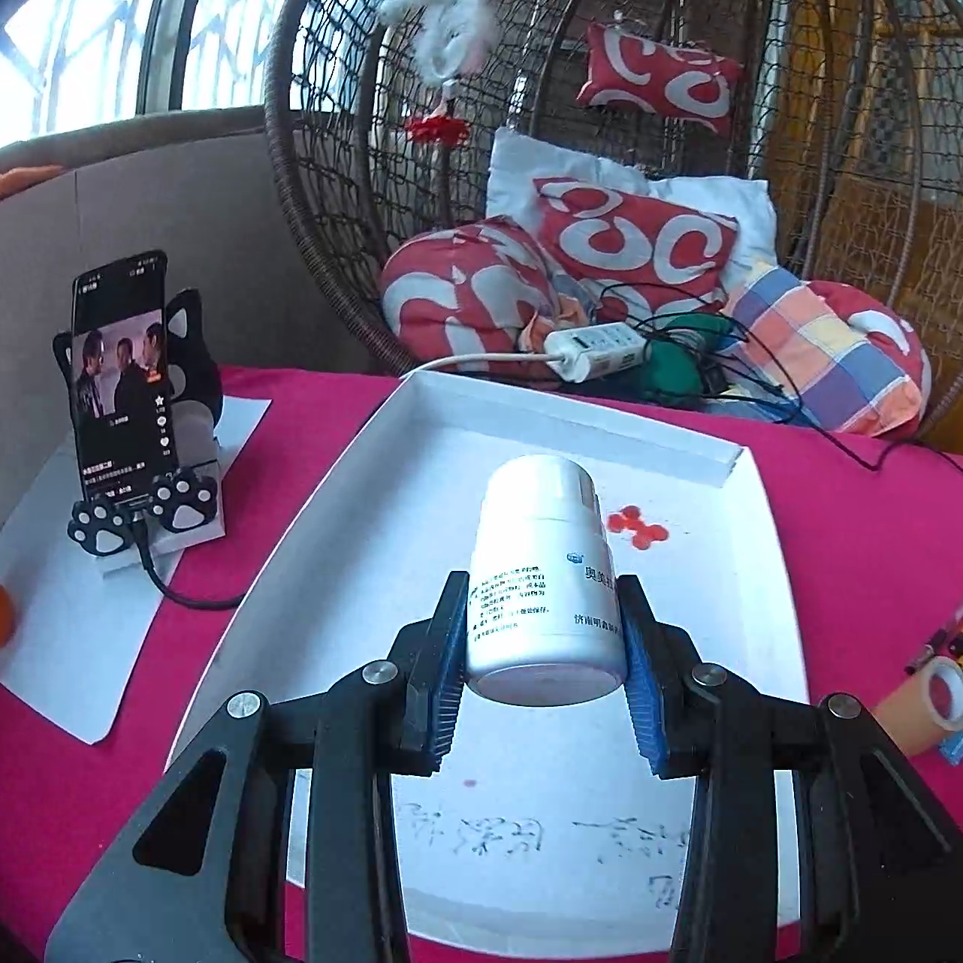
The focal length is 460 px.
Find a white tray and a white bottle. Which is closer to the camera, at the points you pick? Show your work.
White tray: at (544, 842), depth ≈ 14.5 cm
White bottle: at (544, 625), depth ≈ 8.5 cm
Depths: 8.5 < 14.5
Answer: white bottle
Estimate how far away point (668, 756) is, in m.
0.06
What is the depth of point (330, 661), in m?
0.19
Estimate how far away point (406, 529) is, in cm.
25.9
